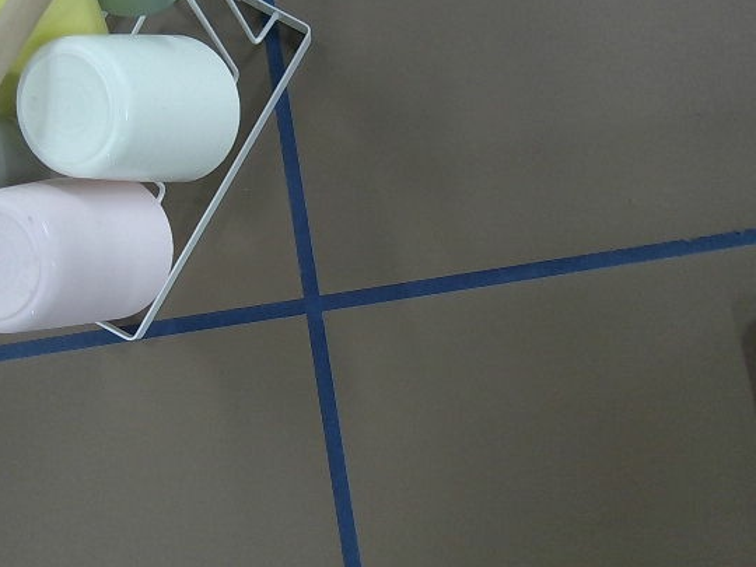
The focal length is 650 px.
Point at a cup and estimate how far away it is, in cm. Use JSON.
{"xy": [122, 107], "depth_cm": 26.0}
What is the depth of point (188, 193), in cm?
41.7
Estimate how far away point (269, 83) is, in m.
0.424
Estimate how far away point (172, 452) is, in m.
0.400
